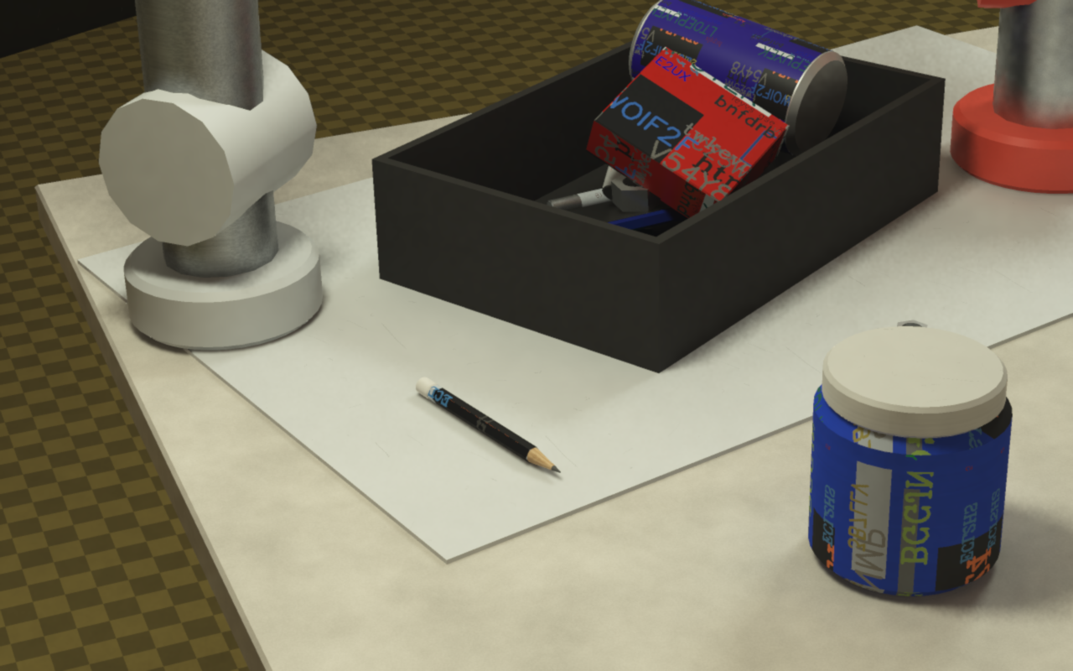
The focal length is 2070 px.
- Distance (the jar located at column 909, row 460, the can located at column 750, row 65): 41.9 cm.
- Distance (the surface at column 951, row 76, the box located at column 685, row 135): 39.7 cm.
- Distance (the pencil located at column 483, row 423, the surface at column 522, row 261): 12.6 cm.
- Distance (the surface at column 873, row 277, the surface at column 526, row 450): 28.4 cm.
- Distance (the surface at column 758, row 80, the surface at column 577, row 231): 19.8 cm.
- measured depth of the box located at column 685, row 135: 115.7 cm.
